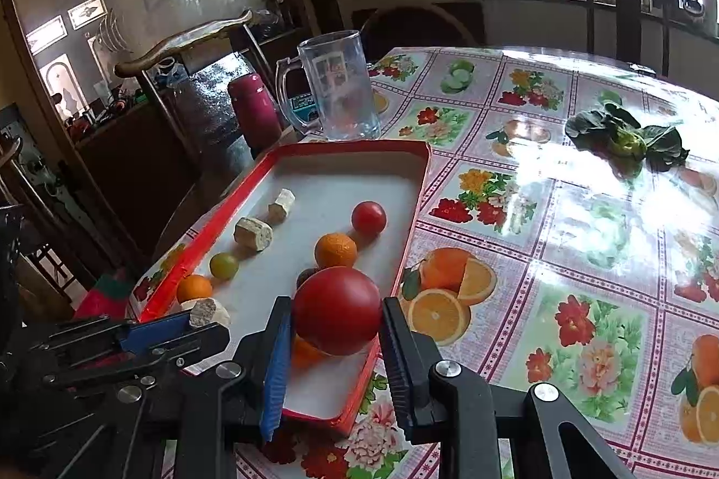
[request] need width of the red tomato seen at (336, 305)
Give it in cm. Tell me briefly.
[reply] Around 3.0 cm, I'd say.
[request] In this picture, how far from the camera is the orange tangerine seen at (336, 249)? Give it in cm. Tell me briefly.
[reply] Approximately 26.7 cm.
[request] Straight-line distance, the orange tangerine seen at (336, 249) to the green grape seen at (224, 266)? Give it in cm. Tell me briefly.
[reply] My estimate is 10.9 cm.
